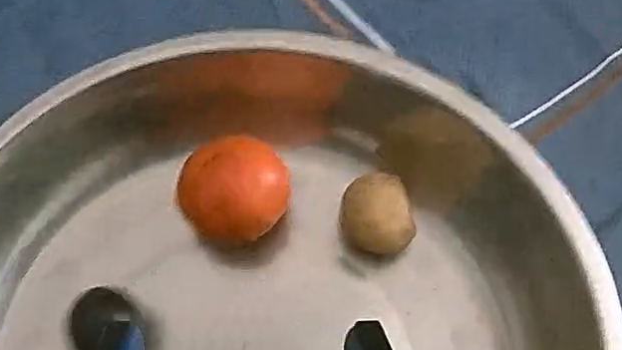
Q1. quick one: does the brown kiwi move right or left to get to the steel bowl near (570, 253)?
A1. Right

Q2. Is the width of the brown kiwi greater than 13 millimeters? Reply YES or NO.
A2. YES

